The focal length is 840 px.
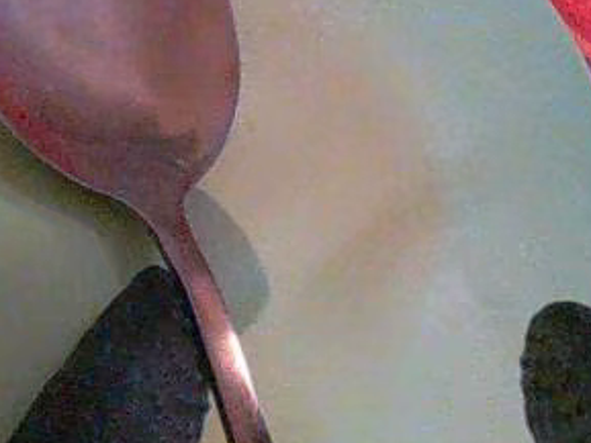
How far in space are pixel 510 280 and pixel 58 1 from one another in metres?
0.087

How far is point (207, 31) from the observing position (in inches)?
4.86

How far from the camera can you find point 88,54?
0.113 meters

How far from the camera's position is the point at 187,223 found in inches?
4.36

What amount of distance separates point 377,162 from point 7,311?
0.229 ft

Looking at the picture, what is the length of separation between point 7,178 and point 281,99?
5.0cm

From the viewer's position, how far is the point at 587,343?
88mm

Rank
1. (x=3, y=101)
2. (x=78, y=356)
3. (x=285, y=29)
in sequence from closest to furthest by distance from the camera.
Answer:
1. (x=78, y=356)
2. (x=3, y=101)
3. (x=285, y=29)

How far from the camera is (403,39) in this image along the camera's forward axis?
155 millimetres

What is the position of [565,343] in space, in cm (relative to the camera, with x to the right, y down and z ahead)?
(3.0, 1.4, 9.2)

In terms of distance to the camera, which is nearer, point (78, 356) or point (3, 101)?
point (78, 356)

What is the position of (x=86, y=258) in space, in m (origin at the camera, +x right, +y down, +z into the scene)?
(-0.027, 0.005, 0.108)

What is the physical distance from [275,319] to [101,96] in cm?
4.0

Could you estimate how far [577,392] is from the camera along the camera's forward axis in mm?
88

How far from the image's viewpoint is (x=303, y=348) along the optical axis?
122mm

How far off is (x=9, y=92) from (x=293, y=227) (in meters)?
0.046

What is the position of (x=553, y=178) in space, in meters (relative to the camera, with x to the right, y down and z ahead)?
(0.048, -0.008, 0.157)

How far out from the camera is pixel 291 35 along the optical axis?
145mm

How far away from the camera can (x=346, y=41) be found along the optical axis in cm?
15.1

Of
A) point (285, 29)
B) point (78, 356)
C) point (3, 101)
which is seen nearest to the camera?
point (78, 356)

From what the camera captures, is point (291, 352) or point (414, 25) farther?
point (414, 25)

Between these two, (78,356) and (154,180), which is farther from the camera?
(154,180)

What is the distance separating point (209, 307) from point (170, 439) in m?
0.021
